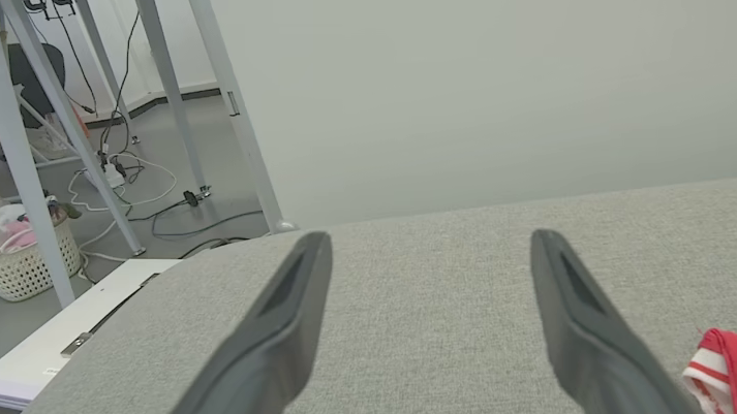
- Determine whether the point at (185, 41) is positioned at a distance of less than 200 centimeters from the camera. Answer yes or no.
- no
